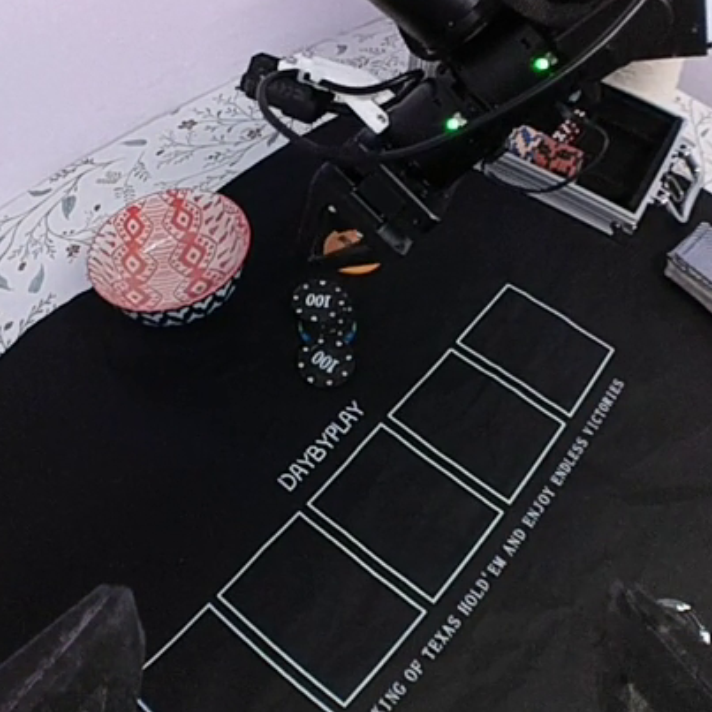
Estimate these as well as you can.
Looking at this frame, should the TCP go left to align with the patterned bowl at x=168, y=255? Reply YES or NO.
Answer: YES
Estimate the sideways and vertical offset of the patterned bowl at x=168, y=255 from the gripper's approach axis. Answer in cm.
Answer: 15.3 centimetres to the left; 6.0 centimetres down
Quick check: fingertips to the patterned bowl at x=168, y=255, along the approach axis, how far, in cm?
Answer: 36.0 centimetres
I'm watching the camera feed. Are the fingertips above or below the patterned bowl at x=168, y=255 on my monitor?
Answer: below
